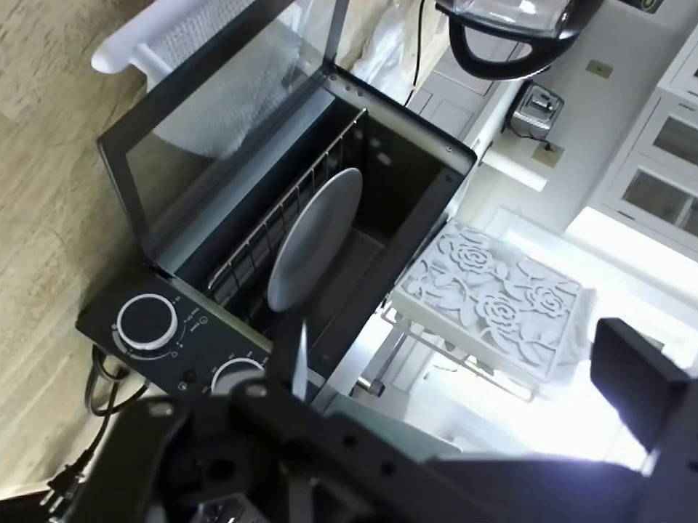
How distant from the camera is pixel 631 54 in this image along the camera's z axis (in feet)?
8.026

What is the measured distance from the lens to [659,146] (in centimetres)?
231.2

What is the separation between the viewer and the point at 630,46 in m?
2.447

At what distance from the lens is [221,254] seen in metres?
0.517

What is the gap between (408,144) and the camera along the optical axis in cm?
55.0

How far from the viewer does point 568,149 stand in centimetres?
252.7

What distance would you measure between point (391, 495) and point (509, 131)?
2717mm

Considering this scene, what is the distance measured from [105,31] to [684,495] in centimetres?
36.4

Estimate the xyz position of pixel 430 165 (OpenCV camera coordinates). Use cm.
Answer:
(8.4, -10.0, 55.7)

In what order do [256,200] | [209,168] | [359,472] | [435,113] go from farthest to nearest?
[435,113]
[256,200]
[209,168]
[359,472]

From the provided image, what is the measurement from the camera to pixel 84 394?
21.05 inches

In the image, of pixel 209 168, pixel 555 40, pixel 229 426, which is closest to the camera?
pixel 229 426

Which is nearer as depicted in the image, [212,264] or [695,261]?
[212,264]

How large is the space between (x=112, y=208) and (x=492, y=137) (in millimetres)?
2230

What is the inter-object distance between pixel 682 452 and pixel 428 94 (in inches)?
81.77

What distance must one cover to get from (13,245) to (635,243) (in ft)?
8.440

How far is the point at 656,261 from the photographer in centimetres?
246.3

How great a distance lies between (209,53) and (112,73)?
68 millimetres

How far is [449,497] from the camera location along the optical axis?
0.075 metres

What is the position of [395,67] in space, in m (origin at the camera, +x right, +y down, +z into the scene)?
(0.068, -0.288, 0.794)

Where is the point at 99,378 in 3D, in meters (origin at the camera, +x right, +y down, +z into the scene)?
(-0.253, 0.119, 0.541)

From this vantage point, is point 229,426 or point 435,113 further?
point 435,113
